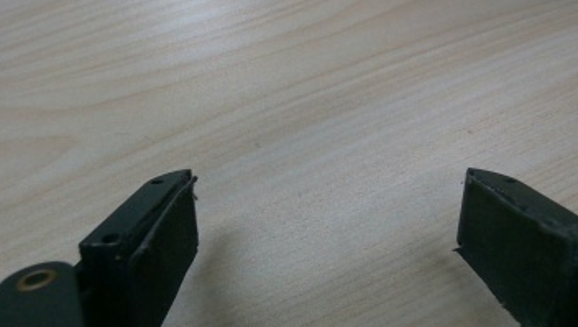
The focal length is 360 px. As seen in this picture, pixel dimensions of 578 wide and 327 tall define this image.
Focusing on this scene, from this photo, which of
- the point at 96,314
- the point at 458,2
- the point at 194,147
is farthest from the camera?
the point at 458,2

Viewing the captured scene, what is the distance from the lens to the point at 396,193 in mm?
122

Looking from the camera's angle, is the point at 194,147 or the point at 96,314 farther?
the point at 194,147

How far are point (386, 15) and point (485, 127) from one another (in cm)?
6.8

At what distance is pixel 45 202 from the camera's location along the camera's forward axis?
0.126 m

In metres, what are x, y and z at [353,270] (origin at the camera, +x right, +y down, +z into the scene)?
(0.020, 0.034, 0.111)

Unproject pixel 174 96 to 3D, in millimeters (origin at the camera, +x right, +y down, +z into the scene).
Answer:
(-46, -27, 145)

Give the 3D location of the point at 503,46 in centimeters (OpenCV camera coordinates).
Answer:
(9.3, -5.1, 15.1)

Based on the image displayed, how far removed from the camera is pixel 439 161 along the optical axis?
127 mm

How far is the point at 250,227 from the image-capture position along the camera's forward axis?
119mm

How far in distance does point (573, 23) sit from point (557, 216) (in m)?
0.140

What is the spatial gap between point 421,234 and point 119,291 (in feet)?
0.295

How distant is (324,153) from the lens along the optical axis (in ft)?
0.428

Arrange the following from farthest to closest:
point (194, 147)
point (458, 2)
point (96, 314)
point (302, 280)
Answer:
point (458, 2) > point (194, 147) > point (302, 280) > point (96, 314)

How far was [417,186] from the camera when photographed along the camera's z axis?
123mm

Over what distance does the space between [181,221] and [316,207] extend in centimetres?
5.1

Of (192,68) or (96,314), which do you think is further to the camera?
(192,68)

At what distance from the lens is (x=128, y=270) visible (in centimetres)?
6.2

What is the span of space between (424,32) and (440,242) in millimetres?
95

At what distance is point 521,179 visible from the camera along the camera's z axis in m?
0.122

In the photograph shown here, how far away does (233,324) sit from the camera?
0.347 ft

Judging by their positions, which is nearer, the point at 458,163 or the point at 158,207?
the point at 158,207

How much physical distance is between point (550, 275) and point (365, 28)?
126mm
